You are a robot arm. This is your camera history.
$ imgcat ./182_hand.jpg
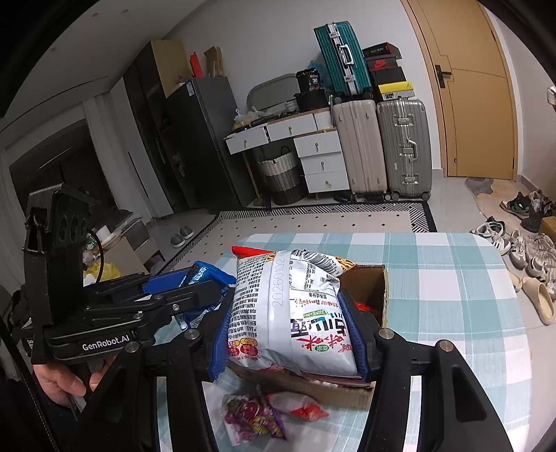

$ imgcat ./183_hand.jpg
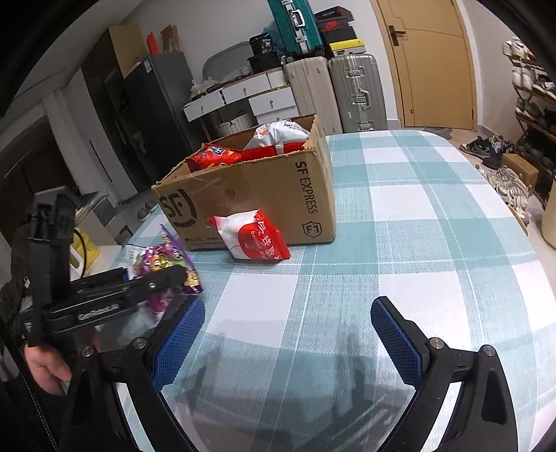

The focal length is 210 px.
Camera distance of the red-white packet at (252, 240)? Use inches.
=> 8.6 inches
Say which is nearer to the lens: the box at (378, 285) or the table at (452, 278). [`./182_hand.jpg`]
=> the box
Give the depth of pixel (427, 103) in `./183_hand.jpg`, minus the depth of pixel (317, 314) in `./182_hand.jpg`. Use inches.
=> 56.5 inches
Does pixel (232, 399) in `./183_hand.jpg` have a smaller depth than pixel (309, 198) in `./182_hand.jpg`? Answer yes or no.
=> yes
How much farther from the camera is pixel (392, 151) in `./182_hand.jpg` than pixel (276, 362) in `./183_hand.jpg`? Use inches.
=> 52.5 inches
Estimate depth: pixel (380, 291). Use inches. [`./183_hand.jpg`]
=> 7.0 inches
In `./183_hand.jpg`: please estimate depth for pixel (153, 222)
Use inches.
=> 17.8 inches
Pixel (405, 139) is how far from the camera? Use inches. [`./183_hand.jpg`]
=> 16.4 inches
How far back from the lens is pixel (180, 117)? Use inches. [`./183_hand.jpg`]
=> 68.3 inches
